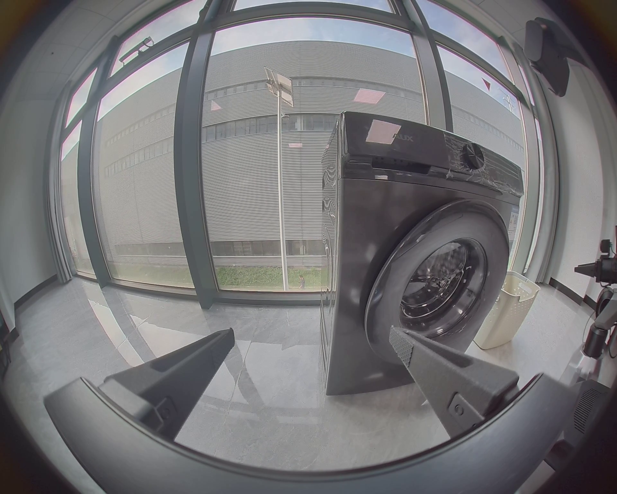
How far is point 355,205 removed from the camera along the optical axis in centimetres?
27.7

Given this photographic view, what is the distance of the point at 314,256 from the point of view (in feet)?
3.295

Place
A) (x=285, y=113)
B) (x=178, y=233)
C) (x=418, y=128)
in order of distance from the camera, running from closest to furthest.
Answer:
(x=418, y=128), (x=285, y=113), (x=178, y=233)

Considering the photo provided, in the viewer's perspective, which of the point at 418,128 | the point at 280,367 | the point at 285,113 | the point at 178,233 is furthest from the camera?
the point at 178,233

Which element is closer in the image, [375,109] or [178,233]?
[375,109]

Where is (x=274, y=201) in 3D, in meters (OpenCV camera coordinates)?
(-0.184, -0.248, 0.910)

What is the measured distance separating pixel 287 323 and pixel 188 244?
715 millimetres

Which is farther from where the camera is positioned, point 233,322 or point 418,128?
point 233,322

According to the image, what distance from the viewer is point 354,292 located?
0.332m

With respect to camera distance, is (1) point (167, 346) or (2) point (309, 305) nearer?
(1) point (167, 346)

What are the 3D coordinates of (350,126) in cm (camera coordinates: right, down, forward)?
(7.1, -19.7, 23.5)

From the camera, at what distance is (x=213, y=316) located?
903mm

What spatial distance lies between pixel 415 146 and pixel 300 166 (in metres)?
0.702

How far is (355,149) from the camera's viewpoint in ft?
0.785

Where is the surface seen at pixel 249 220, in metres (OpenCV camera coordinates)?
(-0.338, -0.150, 0.942)

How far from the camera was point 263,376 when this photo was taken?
1.852ft

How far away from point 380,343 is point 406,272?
182 millimetres

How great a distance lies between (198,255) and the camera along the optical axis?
2.911 ft

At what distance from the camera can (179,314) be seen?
0.879m

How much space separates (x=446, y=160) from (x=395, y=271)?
0.782 feet

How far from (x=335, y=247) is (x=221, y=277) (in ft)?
3.241

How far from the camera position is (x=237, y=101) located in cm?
72.0

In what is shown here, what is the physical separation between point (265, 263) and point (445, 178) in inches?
37.91
